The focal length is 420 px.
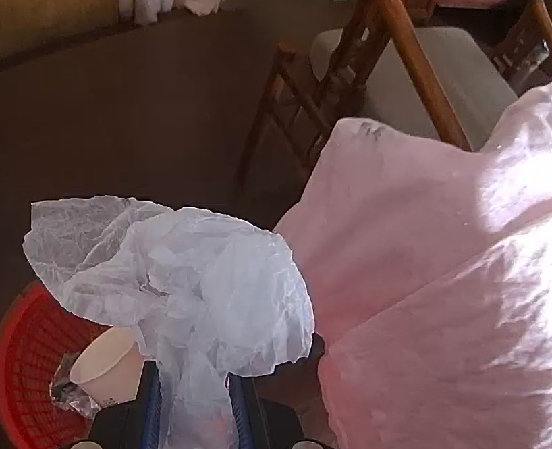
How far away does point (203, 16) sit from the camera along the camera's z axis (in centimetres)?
141.3

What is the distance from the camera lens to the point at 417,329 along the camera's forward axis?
237 millimetres

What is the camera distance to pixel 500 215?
209 mm

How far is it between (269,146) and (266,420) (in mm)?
1117

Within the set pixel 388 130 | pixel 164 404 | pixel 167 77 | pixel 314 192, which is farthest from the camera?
pixel 167 77

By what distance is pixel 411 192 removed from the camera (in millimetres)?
242

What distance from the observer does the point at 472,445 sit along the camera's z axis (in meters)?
0.215

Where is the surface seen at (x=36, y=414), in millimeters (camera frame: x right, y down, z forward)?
(-209, 169, 297)

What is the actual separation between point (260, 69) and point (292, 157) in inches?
25.56

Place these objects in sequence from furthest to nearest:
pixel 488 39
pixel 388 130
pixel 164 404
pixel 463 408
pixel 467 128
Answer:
pixel 488 39
pixel 467 128
pixel 388 130
pixel 463 408
pixel 164 404

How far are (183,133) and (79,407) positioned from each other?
2.914ft

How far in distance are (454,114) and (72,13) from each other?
136.3 cm

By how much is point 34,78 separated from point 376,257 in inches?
48.25

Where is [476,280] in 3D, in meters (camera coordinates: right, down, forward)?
(0.110, 0.027, 0.207)

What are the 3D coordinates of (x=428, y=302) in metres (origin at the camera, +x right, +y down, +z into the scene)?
(0.090, 0.043, 0.228)

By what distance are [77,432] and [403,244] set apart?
34.5cm

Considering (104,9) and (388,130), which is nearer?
(388,130)

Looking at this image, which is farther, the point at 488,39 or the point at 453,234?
the point at 488,39

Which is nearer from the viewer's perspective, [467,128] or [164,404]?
[164,404]

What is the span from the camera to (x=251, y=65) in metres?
1.329

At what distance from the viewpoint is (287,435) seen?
0.267 ft

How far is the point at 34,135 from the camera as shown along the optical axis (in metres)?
0.986

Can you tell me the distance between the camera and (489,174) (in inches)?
8.60
